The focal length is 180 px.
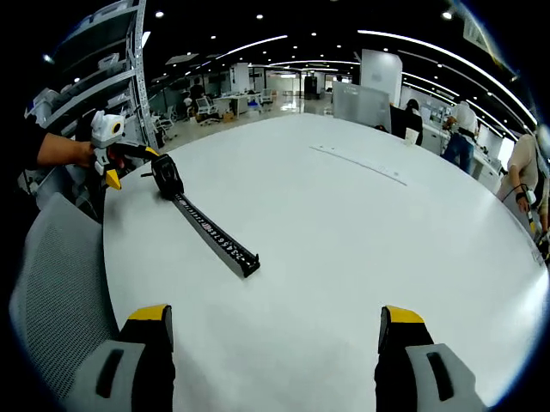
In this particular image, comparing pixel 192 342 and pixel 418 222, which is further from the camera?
pixel 418 222

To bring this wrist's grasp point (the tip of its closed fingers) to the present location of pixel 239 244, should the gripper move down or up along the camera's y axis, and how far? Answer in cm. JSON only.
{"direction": "up", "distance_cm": 3.0}

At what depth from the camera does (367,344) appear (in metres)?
0.13

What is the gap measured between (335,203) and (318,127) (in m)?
0.50

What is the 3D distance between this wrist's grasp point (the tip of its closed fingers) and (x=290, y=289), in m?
0.06

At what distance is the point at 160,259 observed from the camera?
21.3cm

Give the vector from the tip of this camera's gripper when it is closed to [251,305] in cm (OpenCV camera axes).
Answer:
(-3.0, 2.8, 4.6)

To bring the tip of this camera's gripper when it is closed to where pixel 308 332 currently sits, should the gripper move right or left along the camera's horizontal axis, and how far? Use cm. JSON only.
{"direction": "right", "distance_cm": 2.6}

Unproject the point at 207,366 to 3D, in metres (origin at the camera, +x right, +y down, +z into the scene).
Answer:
(-0.065, 0.140, 0.120)

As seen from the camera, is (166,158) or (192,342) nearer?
(192,342)

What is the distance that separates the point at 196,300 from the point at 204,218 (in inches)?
5.12

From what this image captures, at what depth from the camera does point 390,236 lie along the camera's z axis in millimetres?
228

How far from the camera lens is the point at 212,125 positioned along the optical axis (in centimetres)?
333.6

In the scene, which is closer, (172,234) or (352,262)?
(352,262)

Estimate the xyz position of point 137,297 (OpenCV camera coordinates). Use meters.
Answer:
(-0.180, 0.101, 0.167)

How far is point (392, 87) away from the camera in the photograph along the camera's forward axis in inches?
98.91

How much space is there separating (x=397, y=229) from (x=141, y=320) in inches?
12.41

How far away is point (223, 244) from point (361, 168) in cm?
34.3

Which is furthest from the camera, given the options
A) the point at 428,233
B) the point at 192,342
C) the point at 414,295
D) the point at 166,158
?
the point at 166,158

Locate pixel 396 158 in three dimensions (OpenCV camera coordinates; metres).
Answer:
(0.368, -0.187, 0.447)

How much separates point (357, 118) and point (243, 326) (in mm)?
1258

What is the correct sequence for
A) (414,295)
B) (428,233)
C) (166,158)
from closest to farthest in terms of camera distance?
(414,295) → (428,233) → (166,158)

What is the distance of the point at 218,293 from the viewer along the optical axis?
0.594 feet

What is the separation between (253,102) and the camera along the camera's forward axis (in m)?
4.03

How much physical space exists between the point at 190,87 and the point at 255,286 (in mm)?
6234

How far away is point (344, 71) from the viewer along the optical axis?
3869 millimetres

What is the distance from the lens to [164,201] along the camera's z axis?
0.31m
